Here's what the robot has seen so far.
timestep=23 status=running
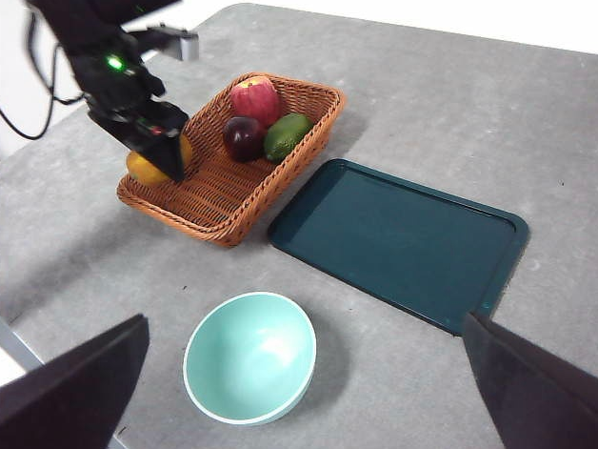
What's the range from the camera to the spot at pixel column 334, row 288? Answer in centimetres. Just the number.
47
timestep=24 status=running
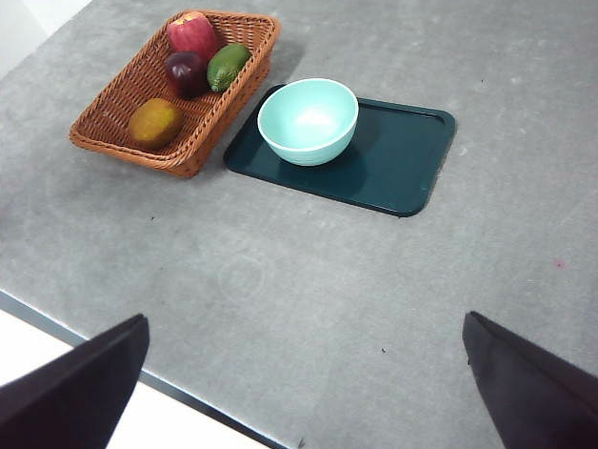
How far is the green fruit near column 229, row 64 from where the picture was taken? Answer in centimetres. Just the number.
59
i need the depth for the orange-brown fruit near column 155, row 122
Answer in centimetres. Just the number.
55
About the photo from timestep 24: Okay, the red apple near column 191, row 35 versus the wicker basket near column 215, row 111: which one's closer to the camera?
wicker basket
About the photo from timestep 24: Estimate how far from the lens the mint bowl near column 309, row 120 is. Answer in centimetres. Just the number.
55
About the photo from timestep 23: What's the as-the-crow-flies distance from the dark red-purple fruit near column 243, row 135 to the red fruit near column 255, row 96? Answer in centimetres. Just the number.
7
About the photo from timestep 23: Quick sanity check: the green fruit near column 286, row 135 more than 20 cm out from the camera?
yes
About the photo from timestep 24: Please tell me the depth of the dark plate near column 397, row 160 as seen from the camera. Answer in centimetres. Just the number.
51
